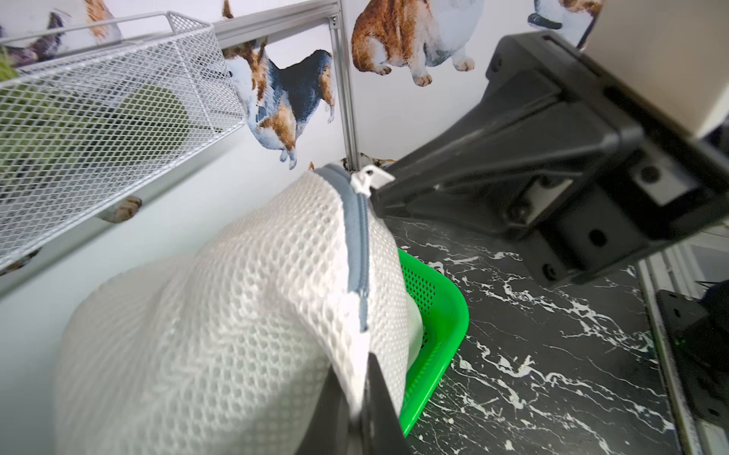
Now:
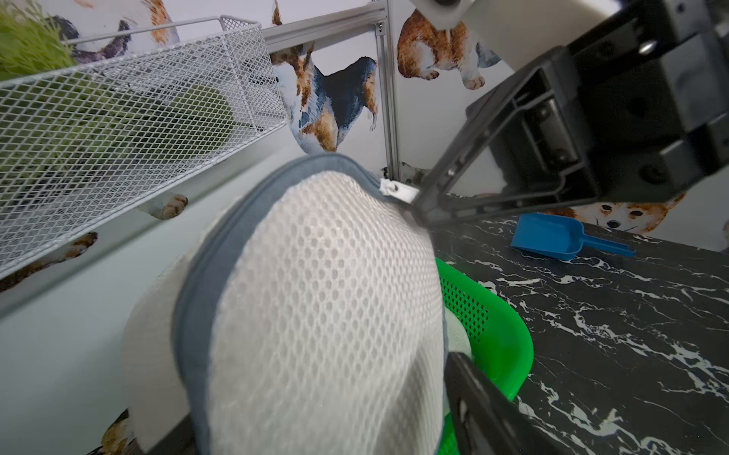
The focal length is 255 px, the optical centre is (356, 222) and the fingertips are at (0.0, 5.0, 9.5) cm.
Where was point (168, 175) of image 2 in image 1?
[125, 182]
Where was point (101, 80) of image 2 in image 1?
[48, 90]
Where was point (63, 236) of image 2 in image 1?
[17, 251]
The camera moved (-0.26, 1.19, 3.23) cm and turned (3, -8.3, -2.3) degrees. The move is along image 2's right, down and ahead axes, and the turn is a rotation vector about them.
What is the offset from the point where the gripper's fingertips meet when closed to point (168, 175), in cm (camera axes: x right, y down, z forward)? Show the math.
Same point in image 1: (125, 182)
Lens distortion: small
Corrected for the turn = (125, 182) rotated by (-3, 8.3, 2.3) degrees = (187, 192)
Parallax in x = 187 - 168 = 19 px
Pixels from centre = 187 - 356 = -169 px
Depth = (focal length · move right - pixels from centre · move ahead) / parallax = (255 · (-0.26) - (-169) · 3.23) / 19 = (-66.3 - (-545.87)) / 19 = 479.57 / 19 = 25.2 cm
Right of the camera ≈ -18.5 cm
Down from the camera ≈ -4.4 cm
From the fingertips = (right, down, depth) - fingertips = (-18.5, -4.4, 25.2) - (0.0, 5.0, 9.5) = (-18.5, -9.4, 15.7) cm
Between the fingers? no
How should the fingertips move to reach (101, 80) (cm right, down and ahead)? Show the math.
Same point in image 1: (48, 90)
Lens distortion: small
Corrected for the turn = (48, 90) rotated by (-3, 8.3, 2.3) degrees = (135, 114)
Parallax in x = 135 - 101 = 34 px
Pixels from centre = 135 - 356 = -221 px
Depth = (focal length · move right - pixels from centre · move ahead) / parallax = (255 · (-0.26) - (-221) · 3.23) / 34 = (-66.3 - (-713.83)) / 34 = 647.53 / 34 = 19.0 cm
Right of the camera ≈ -19.0 cm
Down from the camera ≈ -9.9 cm
From the fingertips = (right, down, depth) - fingertips = (-19.0, -9.9, 19.0) - (0.0, 5.0, 9.5) = (-19.0, -14.9, 9.5) cm
Between the fingers? no
